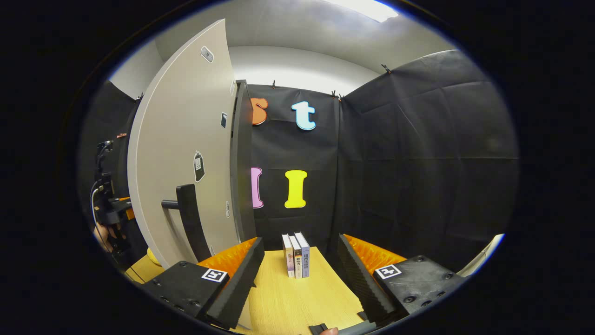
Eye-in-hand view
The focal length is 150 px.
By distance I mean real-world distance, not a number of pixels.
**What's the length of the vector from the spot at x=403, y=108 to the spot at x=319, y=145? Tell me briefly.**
0.621 m or so.

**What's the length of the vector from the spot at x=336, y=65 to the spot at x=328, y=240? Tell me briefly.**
1.812 m or so.

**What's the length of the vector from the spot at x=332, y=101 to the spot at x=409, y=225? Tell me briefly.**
1.069 m or so.

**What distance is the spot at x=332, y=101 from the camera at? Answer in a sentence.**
The spot at x=332, y=101 sits about 1.032 m away.

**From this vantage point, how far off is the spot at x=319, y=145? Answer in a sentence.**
The camera is 1.006 m from the spot at x=319, y=145.

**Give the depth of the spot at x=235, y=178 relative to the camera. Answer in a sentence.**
Its depth is about 0.362 m.

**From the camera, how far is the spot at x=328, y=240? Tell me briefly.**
About 1.063 m.

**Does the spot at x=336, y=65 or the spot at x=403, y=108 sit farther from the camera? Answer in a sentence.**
It's the spot at x=336, y=65.

